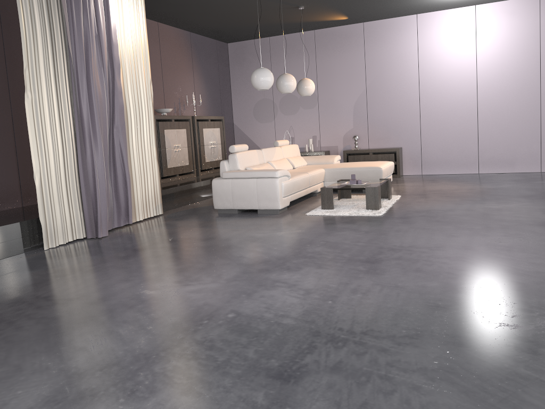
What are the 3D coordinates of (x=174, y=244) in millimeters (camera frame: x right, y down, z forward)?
(-924, 597, 4436)

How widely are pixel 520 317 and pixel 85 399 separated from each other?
6.64ft

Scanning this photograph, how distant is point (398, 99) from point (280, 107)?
2.46 meters

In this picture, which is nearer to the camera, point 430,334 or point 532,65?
point 430,334

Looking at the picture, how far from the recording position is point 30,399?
1.86 m

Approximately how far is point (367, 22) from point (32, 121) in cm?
670

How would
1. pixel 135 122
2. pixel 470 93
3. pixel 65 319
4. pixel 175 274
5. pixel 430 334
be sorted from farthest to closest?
pixel 470 93, pixel 135 122, pixel 175 274, pixel 65 319, pixel 430 334

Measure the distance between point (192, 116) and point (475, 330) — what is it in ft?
22.5

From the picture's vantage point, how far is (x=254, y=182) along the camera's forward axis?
577cm

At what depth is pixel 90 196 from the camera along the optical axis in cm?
485

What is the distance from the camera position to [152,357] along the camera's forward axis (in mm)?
2153

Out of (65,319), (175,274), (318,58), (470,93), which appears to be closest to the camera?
(65,319)

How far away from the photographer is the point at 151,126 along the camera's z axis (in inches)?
238

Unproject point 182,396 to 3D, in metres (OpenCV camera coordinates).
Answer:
(-0.34, 0.83, 1.81)

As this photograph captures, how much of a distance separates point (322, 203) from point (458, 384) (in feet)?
13.2

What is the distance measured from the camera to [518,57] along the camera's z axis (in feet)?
26.9

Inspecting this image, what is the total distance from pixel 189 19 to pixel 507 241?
6.33 m

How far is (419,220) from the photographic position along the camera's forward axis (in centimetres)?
484

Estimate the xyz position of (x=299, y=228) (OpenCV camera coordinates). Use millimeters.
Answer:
(279, 483, 4796)

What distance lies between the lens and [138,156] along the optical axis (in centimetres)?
583

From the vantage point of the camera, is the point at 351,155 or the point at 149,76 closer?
the point at 149,76

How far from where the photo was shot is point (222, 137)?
9.25 m

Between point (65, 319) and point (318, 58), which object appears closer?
point (65, 319)
